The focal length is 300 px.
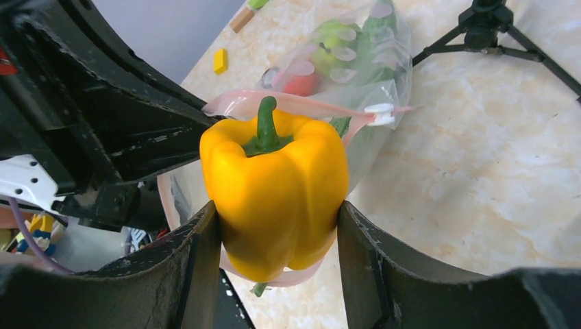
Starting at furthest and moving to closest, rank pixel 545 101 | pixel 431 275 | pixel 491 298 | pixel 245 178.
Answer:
pixel 545 101
pixel 245 178
pixel 431 275
pixel 491 298

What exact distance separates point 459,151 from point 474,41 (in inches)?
4.01

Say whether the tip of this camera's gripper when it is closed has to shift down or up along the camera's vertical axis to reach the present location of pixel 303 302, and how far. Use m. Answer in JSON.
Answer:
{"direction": "down", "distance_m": 0.127}

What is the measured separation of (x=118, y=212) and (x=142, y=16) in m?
0.409

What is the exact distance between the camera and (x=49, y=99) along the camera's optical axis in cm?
13.2

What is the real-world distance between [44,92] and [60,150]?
0.107 feet

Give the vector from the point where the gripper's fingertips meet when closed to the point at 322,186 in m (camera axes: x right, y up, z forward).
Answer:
(0.017, 0.012, -0.024)

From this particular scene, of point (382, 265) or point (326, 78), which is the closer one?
point (382, 265)

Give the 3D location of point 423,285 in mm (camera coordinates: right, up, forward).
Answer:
(24, -21, 53)

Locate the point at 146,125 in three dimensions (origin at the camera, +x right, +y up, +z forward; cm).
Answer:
(-8.4, 2.4, 17.2)

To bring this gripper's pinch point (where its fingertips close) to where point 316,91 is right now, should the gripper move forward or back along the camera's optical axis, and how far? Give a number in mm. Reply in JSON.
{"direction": "forward", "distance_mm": 116}

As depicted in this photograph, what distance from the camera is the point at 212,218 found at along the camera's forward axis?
0.385ft

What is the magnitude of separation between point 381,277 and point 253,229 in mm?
59

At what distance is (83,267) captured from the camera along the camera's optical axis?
586 mm

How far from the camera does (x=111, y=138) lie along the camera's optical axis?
168mm

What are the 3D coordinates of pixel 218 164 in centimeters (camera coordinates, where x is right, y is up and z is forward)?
(-2.9, 0.1, 12.0)

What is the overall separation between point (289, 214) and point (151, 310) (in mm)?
69

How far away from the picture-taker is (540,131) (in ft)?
0.853

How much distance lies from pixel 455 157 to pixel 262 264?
0.799 feet

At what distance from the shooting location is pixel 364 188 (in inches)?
13.02

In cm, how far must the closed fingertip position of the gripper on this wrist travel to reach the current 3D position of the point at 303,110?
5.7

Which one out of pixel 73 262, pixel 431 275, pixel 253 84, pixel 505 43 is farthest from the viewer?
pixel 73 262

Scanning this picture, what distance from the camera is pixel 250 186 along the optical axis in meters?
0.114

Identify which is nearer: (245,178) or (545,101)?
(245,178)

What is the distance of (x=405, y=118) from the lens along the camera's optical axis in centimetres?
33.4

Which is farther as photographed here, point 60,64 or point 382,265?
point 60,64

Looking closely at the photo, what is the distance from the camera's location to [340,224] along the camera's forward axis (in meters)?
0.131
